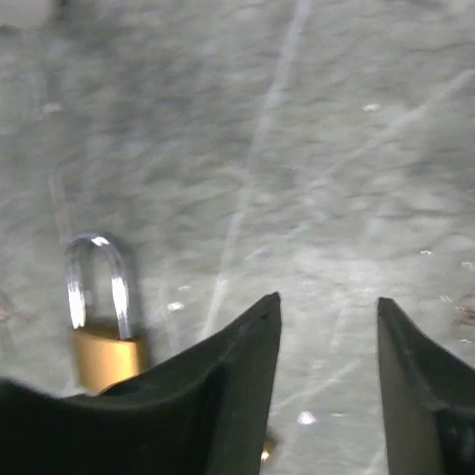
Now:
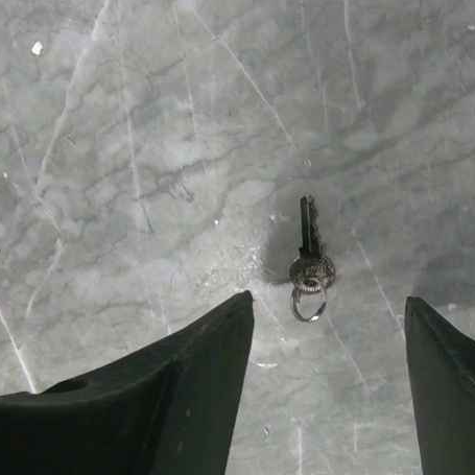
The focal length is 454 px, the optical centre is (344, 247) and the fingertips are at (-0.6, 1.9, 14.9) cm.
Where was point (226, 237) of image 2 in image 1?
[426, 264]
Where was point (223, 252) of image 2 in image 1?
[418, 273]
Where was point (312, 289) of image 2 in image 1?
[470, 322]
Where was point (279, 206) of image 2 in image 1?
[474, 258]
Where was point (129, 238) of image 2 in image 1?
[357, 238]
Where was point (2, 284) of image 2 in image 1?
[243, 233]
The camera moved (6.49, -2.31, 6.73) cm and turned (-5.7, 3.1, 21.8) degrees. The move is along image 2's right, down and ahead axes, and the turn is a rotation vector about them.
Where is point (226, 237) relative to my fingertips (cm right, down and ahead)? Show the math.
Match in image 1: (426, 264)
Lens distortion: small
With the camera's turn undone = (426, 264) rotated by (5.7, -3.1, -21.8) degrees = (394, 193)
Shift in x = 394 − 226 = 168 px
Pixels from centre = 394 − 344 = 50 px
Depth = (focal length × move right − pixels from centre × move ahead) ÷ shift = (454 × 6.49 − 50 × 6.73) ÷ 168 = (2946.46 − 336.5) ÷ 168 = 2609.96 ÷ 168 = 15.5 cm
Right of the camera = (x − centre x) × depth ÷ focal length = (226 − 344) × 15.5 ÷ 454 = -4.0 cm
Down from the camera = (y − centre y) × depth ÷ focal length = (237 − 247) × 15.5 ÷ 454 = -0.3 cm
Offset = (right, down, depth) − fingertips = (-4.0, -0.3, 15.5) − (-0.6, 1.9, 14.9) = (-3.4, -2.2, 0.6) cm
Between the fingers? no
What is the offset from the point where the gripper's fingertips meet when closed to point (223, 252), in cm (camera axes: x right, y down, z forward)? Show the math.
Match in image 1: (418, 273)
Lens distortion: small
With the camera's turn undone = (418, 273) rotated by (5.7, -3.1, -21.8) degrees = (390, 204)
Shift in x = 390 − 223 = 167 px
Pixels from centre = 390 − 344 = 46 px
Depth = (focal length × move right − pixels from centre × move ahead) ÷ shift = (454 × 6.49 − 46 × 6.73) ÷ 167 = (2946.46 − 309.58) ÷ 167 = 2636.88 ÷ 167 = 15.8 cm
Right of the camera = (x − centre x) × depth ÷ focal length = (223 − 344) × 15.8 ÷ 454 = -4.2 cm
Down from the camera = (y − centre y) × depth ÷ focal length = (252 − 247) × 15.8 ÷ 454 = 0.2 cm
Offset = (right, down, depth) − fingertips = (-4.2, 0.2, 15.8) − (-0.6, 1.9, 14.9) = (-3.6, -1.7, 0.9) cm
Between the fingers? no
